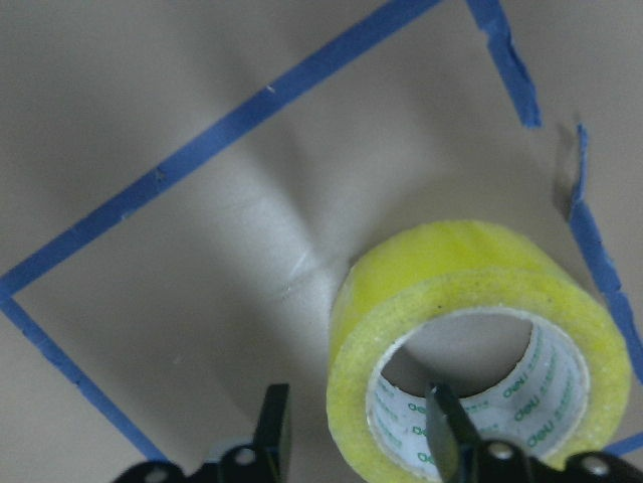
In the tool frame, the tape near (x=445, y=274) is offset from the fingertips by 3 centimetres right, 5 centimetres up and 0 centimetres back.
